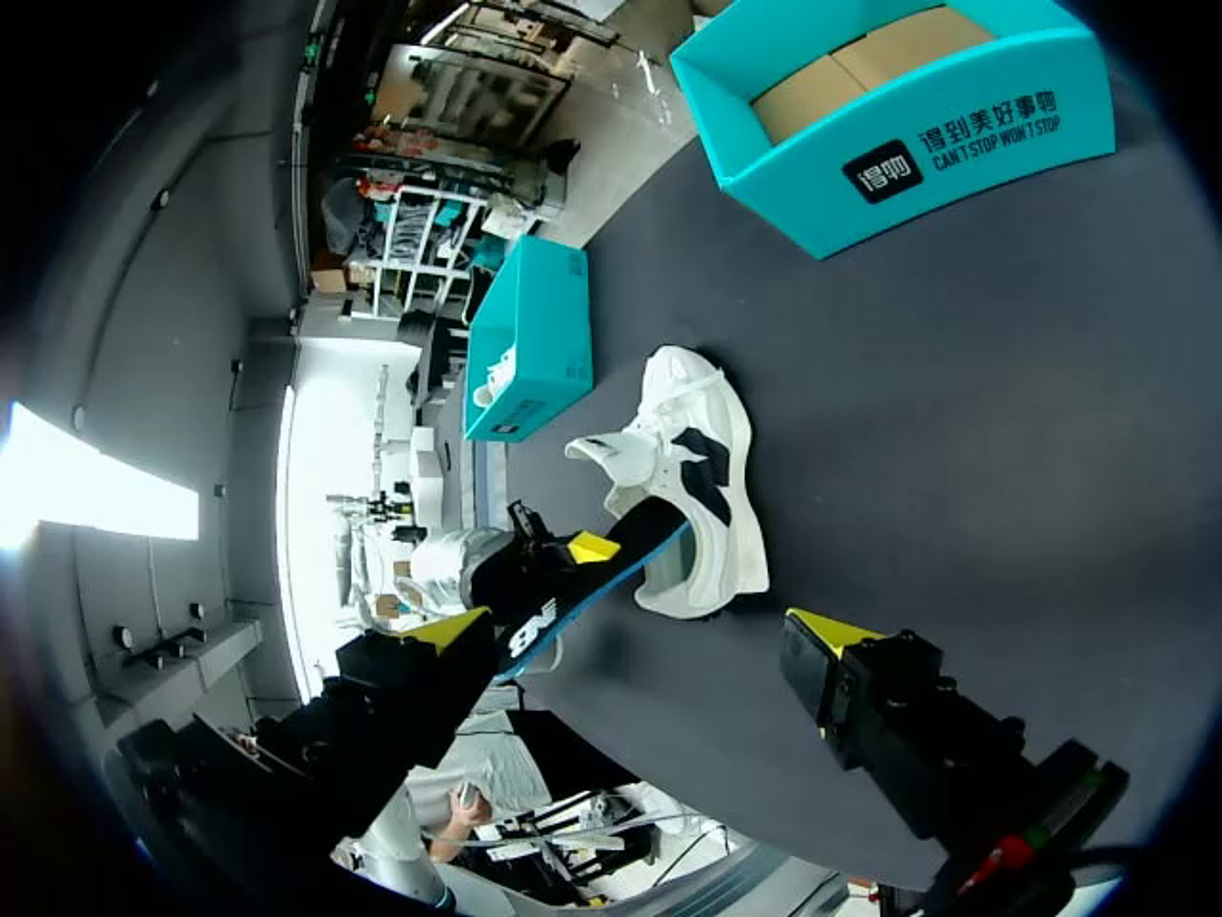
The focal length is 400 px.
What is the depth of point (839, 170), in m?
0.203
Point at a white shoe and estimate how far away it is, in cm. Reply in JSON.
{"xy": [680, 453], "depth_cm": 36.5}
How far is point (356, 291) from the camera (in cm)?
377.6
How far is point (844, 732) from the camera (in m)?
0.063
